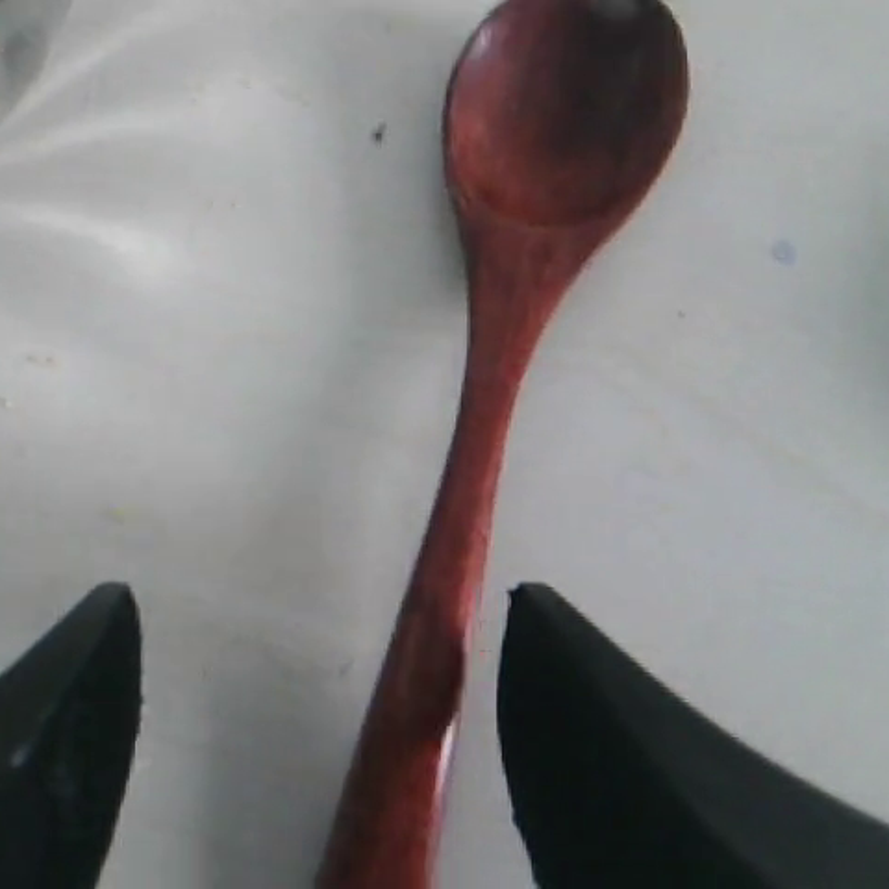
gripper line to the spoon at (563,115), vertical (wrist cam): up by 63 millimeters
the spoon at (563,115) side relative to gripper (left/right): right
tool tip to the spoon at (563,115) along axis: 67 millimeters
